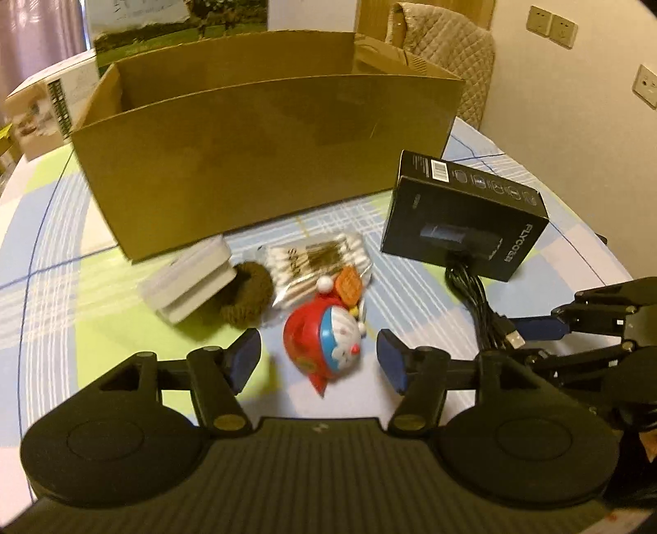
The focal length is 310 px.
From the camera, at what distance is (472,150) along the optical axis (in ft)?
1.339

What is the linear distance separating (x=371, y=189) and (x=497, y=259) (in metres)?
0.141

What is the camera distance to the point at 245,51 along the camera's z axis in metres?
0.313

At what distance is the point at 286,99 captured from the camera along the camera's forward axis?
186 millimetres

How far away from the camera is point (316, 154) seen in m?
0.237

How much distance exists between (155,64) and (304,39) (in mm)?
195

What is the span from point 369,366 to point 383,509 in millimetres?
160

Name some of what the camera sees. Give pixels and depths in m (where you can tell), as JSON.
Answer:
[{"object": "brown hair tie", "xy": [250, 304]}, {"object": "round cartoon toy", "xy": [324, 341], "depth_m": 0.133}, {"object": "small white case", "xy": [189, 283], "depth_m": 0.167}, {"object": "open cardboard box", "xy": [263, 164], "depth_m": 0.221}]

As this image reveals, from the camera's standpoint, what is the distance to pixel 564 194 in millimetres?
699

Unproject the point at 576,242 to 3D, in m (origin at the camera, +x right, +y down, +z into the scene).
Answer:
(0.336, -0.026, 0.298)

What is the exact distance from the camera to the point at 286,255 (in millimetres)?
228

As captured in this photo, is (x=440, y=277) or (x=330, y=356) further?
(x=440, y=277)

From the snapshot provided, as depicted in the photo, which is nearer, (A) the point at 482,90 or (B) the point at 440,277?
(B) the point at 440,277

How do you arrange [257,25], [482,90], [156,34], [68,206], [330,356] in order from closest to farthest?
[330,356] → [68,206] → [156,34] → [257,25] → [482,90]

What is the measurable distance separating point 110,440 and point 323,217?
257mm

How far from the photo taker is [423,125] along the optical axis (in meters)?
0.261

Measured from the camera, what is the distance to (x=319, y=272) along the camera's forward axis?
8.53 inches

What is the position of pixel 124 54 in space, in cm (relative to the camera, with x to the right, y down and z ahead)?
(-28.9, -30.6, 30.4)
